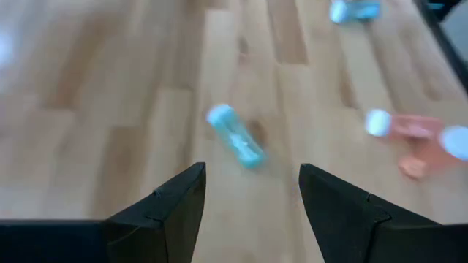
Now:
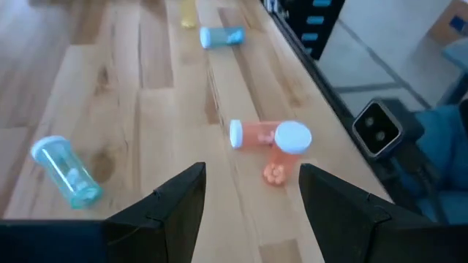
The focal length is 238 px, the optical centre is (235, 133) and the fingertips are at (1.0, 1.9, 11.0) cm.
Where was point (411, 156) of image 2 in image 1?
out of view
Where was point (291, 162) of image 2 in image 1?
[445, 163]
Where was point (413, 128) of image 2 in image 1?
out of view
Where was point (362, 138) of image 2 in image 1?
out of view
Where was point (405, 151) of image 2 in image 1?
out of view
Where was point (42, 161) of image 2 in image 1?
[218, 126]
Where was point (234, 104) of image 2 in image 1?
[368, 89]
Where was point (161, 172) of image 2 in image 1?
[308, 148]
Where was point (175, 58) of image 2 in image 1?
[306, 33]
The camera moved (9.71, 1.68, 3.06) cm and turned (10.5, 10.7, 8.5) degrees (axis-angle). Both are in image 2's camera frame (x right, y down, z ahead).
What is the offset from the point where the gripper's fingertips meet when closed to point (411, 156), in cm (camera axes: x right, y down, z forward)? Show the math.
Same point in image 1: out of view, so can't triangulate
Depth by eye ≈ 20.6 cm
Right of the camera ≈ 15.4 cm
Down from the camera ≈ 2.0 cm
From the fingertips = (right, down, depth) − fingertips = (15.4, 2.0, 20.6) − (1.0, 1.9, 11.0) = (14.4, 0.1, 9.6) cm
Is that point where the fingertips would close? no
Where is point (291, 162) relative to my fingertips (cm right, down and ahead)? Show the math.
Same point in image 1: (445, 163)
Lens distortion: small
Corrected for the turn = (445, 163) rotated by (-10.5, -10.7, -8.5) degrees = (385, 176)
Disparity in x = 385 − 291 = 94 px
Pixels from centre = 385 − 235 = 150 px
Depth = (focal length × move right − pixels from centre × move ahead) / disparity = (238 × 9.71 − 150 × 3.06) / 94 = (2310.98 − 459) / 94 = 1851.98 / 94 = 19.7 cm
Right of the camera = (x − centre x) × depth / focal length = (291 − 235) × 19.7 / 238 = 4.6 cm
Down from the camera = (y − centre y) × depth / focal length = (162 − 133) × 19.7 / 238 = 2.4 cm
From the fingertips = (right, down, depth) − fingertips = (4.6, 2.4, 19.7) − (1.0, 1.9, 11.0) = (3.6, 0.5, 8.7) cm
Is that point where the fingertips would close? no
